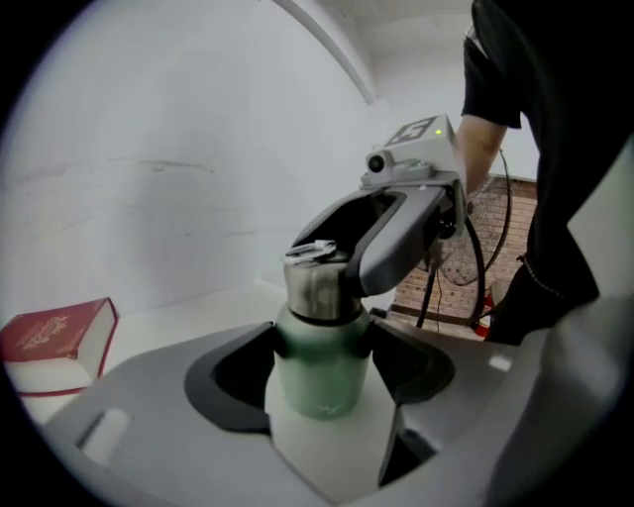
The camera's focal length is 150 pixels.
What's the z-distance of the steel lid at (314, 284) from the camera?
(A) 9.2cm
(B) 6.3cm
(A) 9.2cm
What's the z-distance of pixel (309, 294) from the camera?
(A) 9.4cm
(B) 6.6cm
(A) 9.4cm
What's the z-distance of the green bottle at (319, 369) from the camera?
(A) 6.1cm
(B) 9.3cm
(B) 9.3cm
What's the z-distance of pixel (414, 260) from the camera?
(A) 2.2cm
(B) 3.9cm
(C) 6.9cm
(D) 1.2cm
(C) 6.9cm
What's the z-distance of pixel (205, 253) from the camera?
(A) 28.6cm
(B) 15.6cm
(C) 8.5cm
(A) 28.6cm
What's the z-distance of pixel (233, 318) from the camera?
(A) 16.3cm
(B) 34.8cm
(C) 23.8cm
(C) 23.8cm
